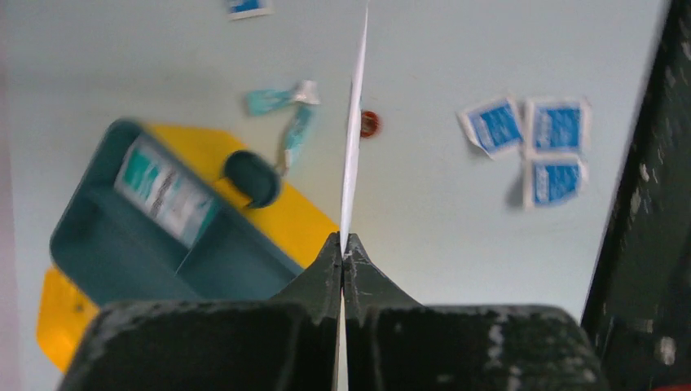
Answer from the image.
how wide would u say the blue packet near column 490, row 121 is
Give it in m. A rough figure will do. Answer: 0.05 m
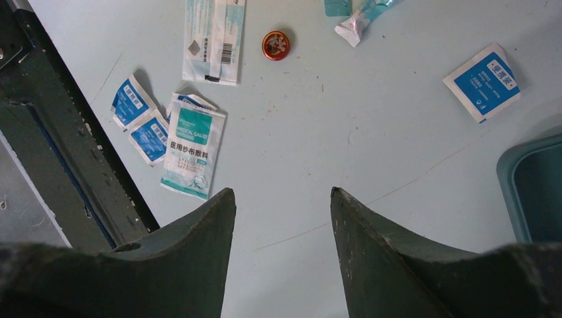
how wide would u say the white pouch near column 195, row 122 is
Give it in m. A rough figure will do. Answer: 0.06 m
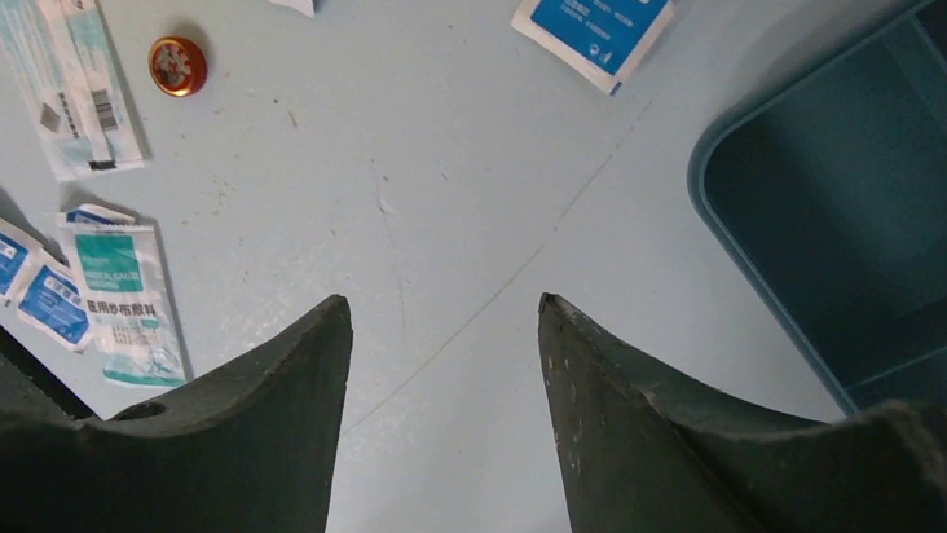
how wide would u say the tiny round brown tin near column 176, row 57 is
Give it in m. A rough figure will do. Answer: 0.03 m
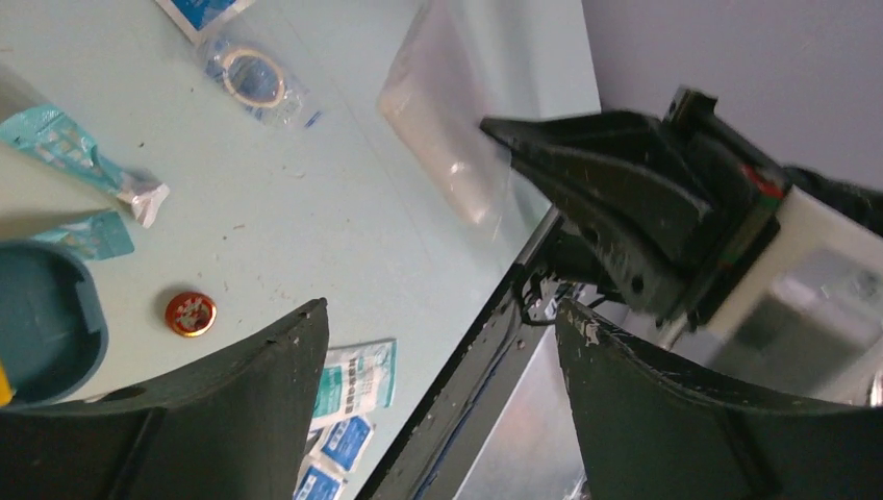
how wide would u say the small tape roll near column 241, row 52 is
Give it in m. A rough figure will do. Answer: 0.03 m
